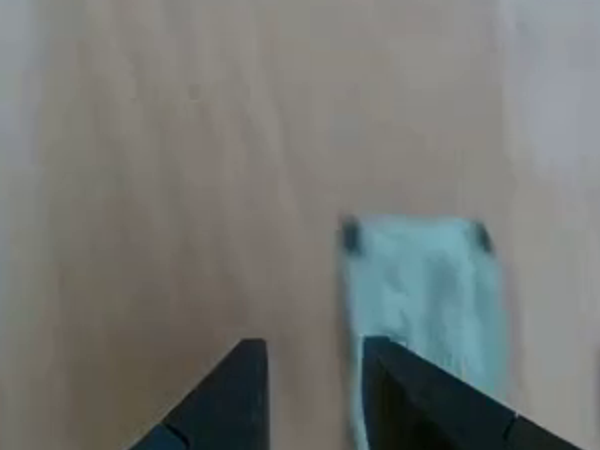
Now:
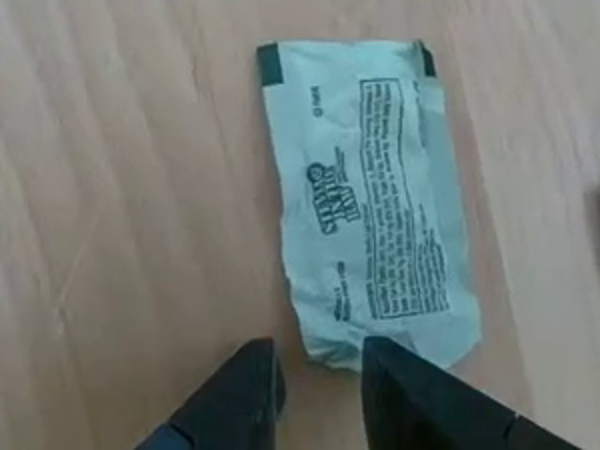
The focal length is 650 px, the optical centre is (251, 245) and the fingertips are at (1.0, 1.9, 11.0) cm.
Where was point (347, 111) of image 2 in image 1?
[414, 281]
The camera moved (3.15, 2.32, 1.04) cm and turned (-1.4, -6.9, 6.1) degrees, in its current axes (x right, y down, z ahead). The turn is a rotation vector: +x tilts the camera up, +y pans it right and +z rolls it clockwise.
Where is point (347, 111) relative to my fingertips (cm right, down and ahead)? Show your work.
Match in image 1: (414, 281)
Lens distortion: small
Corrected for the turn = (414, 281) rotated by (1.4, 6.9, -6.1) degrees = (502, 244)
Parallax in x = 502 - 347 = 155 px
Pixels from centre = 502 - 251 = 251 px
Depth = (focal length · move right - pixels from centre · move ahead) / parallax = (650 · 3.15 - 251 · 1.04) / 155 = (2047.5 - 261.04) / 155 = 1786.46 / 155 = 11.5 cm
Right of the camera = (x - centre x) · depth / focal length = (347 - 251) · 11.5 / 650 = 1.7 cm
Down from the camera = (y - centre y) · depth / focal length = (111 - 245) · 11.5 / 650 = -2.4 cm
From the fingertips = (right, down, depth) - fingertips = (1.7, -2.4, 11.5) - (1.0, 1.9, 11.0) = (0.7, -4.3, 0.5) cm
Would closing now pinch that exact spot? no
